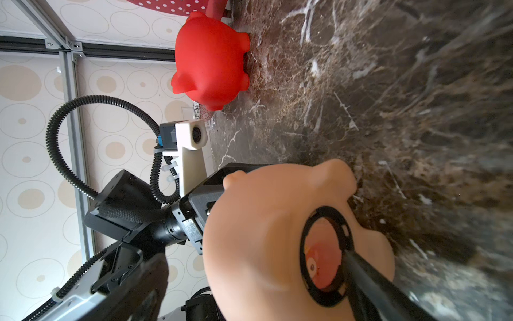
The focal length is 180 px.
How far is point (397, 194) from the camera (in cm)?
10.8
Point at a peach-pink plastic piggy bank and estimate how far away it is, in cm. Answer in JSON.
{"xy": [243, 234], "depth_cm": 8.7}
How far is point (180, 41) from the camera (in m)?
0.246
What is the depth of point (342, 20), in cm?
12.6
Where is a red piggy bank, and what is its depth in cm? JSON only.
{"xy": [211, 77], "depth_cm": 24.9}
